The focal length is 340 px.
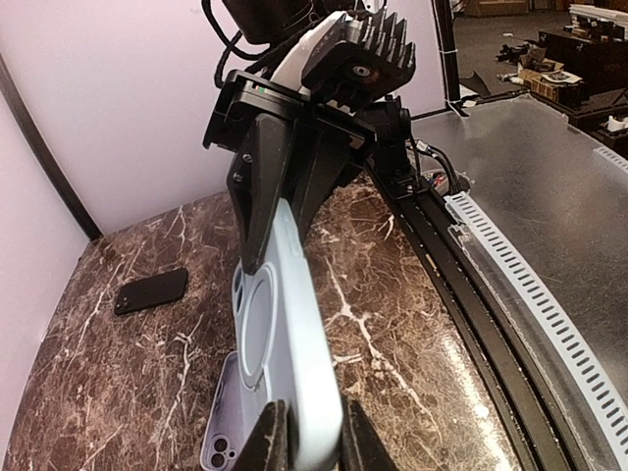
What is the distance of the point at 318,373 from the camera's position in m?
0.089

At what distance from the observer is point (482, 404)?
26.3cm

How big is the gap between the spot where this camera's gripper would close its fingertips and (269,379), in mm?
23

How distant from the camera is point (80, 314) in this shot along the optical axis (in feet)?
1.768

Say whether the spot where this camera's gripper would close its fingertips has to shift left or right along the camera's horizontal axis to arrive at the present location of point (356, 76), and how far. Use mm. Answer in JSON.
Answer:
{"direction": "right", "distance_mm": 19}

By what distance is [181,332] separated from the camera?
0.445 m

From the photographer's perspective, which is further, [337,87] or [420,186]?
[420,186]

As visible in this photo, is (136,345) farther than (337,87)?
Yes

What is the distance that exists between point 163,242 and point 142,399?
13.74 inches

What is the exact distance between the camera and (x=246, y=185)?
0.650 ft

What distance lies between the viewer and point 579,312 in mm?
287

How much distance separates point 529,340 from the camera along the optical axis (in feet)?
0.953

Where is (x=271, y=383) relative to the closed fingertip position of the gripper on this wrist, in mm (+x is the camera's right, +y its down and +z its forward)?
(-14, -4, 14)

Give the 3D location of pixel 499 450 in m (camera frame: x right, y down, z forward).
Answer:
(0.173, 0.191, 0.224)

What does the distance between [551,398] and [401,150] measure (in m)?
0.437

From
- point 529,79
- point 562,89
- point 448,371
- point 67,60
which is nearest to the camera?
point 448,371

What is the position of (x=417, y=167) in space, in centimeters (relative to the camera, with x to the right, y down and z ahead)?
(19.4, -12.1, 55.9)

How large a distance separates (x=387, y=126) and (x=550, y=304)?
13.81 inches

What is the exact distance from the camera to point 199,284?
20.23 inches

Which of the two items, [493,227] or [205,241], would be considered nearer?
[493,227]

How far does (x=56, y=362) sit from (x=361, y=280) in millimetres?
541

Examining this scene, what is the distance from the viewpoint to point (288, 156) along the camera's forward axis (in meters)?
0.168

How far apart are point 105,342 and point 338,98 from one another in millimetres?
523

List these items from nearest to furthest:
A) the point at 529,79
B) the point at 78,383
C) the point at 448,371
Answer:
the point at 448,371 < the point at 78,383 < the point at 529,79

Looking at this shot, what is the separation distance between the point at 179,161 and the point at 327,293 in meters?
0.538

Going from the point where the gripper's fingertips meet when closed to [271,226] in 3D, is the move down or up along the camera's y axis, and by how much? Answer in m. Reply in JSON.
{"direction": "up", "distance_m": 0.059}

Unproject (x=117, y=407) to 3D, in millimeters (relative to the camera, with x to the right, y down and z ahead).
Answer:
(-254, 230, 363)
